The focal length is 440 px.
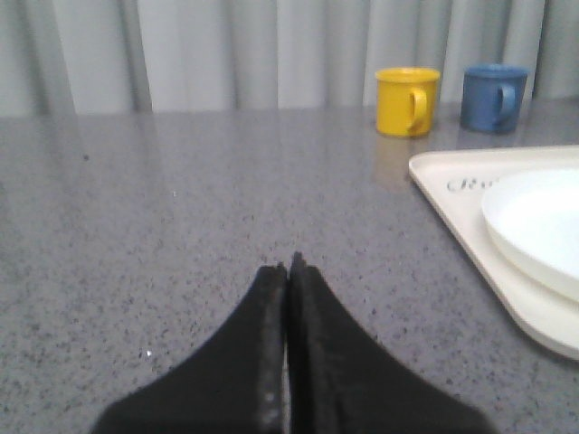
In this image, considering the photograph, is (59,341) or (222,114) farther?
(222,114)

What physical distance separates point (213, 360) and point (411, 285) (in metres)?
0.213

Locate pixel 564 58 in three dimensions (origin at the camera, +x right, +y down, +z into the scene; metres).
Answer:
(0.425, -0.215, 0.694)

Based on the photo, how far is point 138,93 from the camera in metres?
0.711

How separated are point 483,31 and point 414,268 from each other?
540mm

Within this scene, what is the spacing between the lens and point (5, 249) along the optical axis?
326 millimetres

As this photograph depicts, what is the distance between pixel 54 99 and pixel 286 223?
55.1cm

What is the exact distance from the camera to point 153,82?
685 millimetres

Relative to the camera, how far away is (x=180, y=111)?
2.316ft

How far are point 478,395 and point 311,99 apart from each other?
567 mm

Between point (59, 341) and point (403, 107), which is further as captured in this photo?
point (403, 107)

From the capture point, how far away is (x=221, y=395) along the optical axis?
6.1cm

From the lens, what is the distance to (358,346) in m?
0.079

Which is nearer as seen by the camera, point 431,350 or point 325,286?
point 325,286

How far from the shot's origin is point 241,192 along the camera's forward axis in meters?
0.405

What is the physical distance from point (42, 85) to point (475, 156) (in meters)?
0.646

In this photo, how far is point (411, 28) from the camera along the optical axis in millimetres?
671

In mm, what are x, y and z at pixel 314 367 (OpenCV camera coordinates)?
(4, 29, 75)

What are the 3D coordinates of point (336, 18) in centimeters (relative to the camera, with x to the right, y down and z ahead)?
(6.9, -26.7, 66.8)

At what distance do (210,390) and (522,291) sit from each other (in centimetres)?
24.0

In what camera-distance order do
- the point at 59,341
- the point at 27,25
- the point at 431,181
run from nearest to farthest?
1. the point at 59,341
2. the point at 431,181
3. the point at 27,25

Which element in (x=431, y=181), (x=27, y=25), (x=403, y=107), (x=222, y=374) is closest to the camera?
(x=222, y=374)

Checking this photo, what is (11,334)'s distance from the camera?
0.240 m
